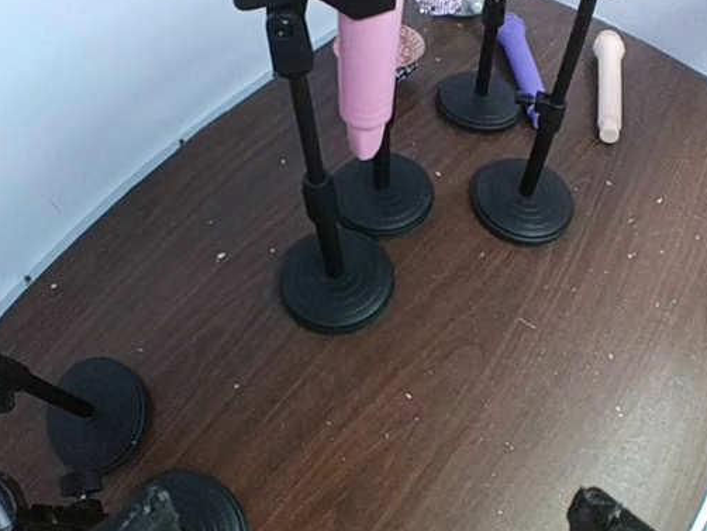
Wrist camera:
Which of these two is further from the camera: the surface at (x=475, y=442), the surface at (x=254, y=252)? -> It's the surface at (x=254, y=252).
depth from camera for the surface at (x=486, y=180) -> Its depth is about 487 mm.
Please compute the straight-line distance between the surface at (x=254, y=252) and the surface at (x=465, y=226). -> Looks like 219 mm.
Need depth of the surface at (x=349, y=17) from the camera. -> Approximately 203 mm.
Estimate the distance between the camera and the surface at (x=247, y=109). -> Estimated at 601 mm.
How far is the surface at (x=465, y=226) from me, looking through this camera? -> I'd estimate 479 mm.
